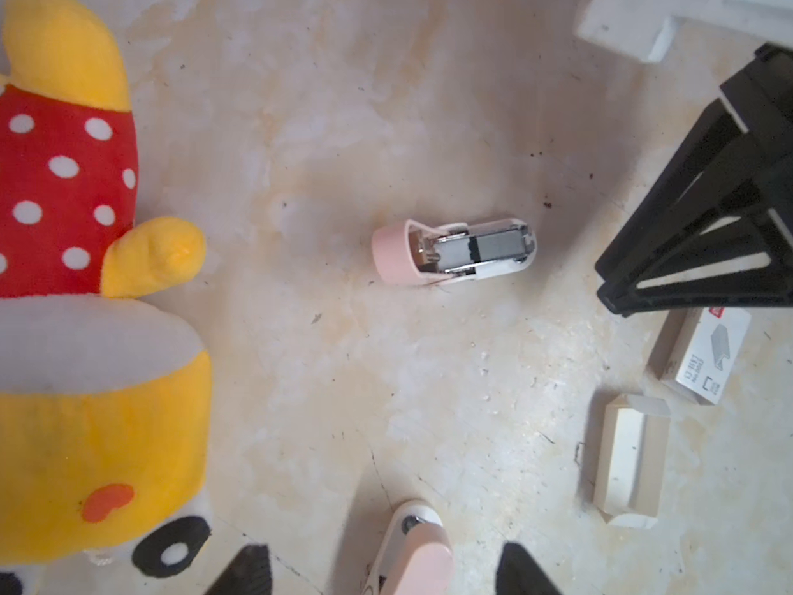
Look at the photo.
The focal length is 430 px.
Operator: In the picture, is the box at x=714, y=328 further left or further right than the plush toy?
Robot: right
Operator: Does the box at x=714, y=328 lie closer to the camera than the plush toy, or farther from it?
Robot: farther
Operator: Starting at the box at x=714, y=328 in the picture, would you move down or up to reach the plush toy?
Robot: down
